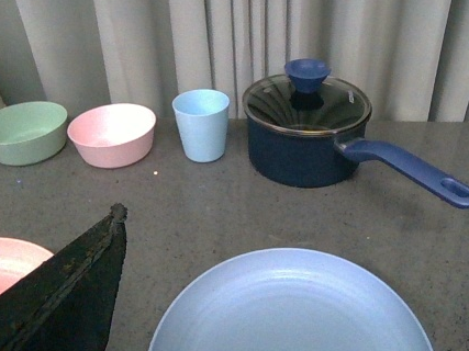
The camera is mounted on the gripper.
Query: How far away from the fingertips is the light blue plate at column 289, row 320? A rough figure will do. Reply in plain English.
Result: Around 32 centimetres to the light blue plate at column 289, row 320.
